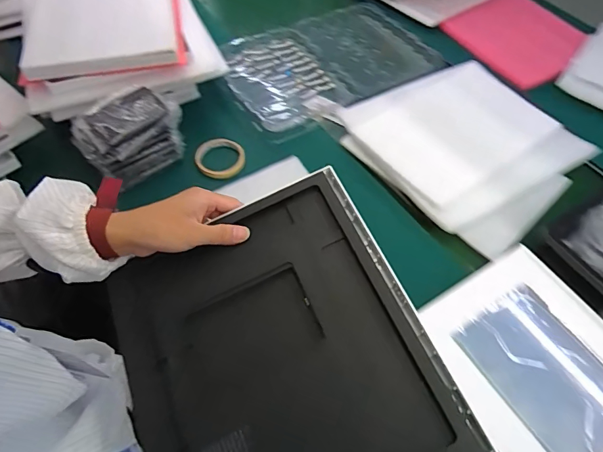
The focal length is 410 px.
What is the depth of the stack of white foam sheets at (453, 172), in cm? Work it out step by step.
Opposite edges: (357, 103), (520, 240)
Actual size ≈ 40.1 cm
Size in the image = √((520 - 357)² + (240 - 103)²) = 213 px
Depth = focal length × actual size / size in the image = 410 × 40.1 / 213 = 77.2 cm
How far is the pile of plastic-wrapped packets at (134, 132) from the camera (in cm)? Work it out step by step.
Opposite edges: (87, 161), (180, 107)
Actual size ≈ 18.9 cm
Size in the image = √((180 - 87)² + (161 - 107)²) = 108 px
Depth = focal length × actual size / size in the image = 410 × 18.9 / 108 = 71.7 cm
